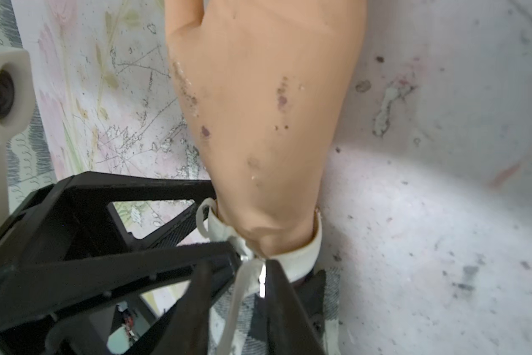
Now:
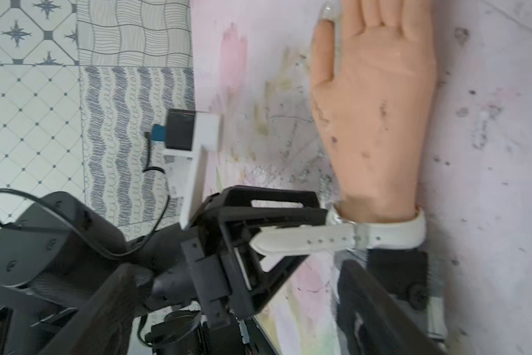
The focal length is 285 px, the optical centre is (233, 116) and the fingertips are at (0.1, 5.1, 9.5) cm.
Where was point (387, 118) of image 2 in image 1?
[288, 109]
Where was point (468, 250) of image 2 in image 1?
[353, 249]
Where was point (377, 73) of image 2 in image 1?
[272, 23]
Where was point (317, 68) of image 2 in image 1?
out of view
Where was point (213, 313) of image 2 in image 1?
out of view
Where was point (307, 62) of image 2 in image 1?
out of view
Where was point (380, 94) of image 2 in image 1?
[278, 64]
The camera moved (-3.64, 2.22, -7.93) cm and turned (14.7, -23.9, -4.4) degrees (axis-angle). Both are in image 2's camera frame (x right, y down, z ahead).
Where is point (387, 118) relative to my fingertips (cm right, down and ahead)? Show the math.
Match in image 1: (288, 109)
Lens distortion: small
Corrected for the turn = (288, 109) rotated by (-14.7, 23.9, 4.4) degrees = (434, 201)
Shift in y = 201 − 118 = 83 px
Pixels from centre = 201 − 116 = 85 px
Depth = (focal length × move down − pixels from centre × move ahead) ÷ shift = (285 × 2.22 − 85 × (-7.93)) ÷ 83 = (632.7 − (-674.05)) ÷ 83 = 1306.75 ÷ 83 = 15.7 cm
Right of the camera = (x − centre x) × depth ÷ focal length = (387 − 233) × 15.7 ÷ 285 = 8.5 cm
Down from the camera = (y − centre y) × depth ÷ focal length = (118 − 116) × 15.7 ÷ 285 = 0.1 cm
Offset = (right, down, depth) − fingertips = (8.5, 0.1, 15.7) − (0.1, 5.1, 9.5) = (8.4, -5.0, 6.2) cm
Is that point where the fingertips would close? no
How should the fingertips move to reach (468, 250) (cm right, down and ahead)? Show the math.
Match in image 1: (353, 249)
Lens distortion: small
Corrected for the turn = (353, 249) rotated by (-14.7, 23.9, 4.4) degrees = (572, 457)
Shift in y = 457 − 250 = 207 px
Pixels from centre = 457 − 116 = 341 px
Depth = (focal length × move down − pixels from centre × move ahead) ÷ shift = (285 × 2.22 − 341 × (-7.93)) ÷ 207 = (632.7 − (-2704.13)) ÷ 207 = 3336.83 ÷ 207 = 16.1 cm
Right of the camera ≈ 13.4 cm
Down from the camera ≈ 7.1 cm
Offset = (right, down, depth) − fingertips = (13.4, 7.1, 16.1) − (0.1, 5.1, 9.5) = (13.3, 2.0, 6.6) cm
Is that point where the fingertips would close? no
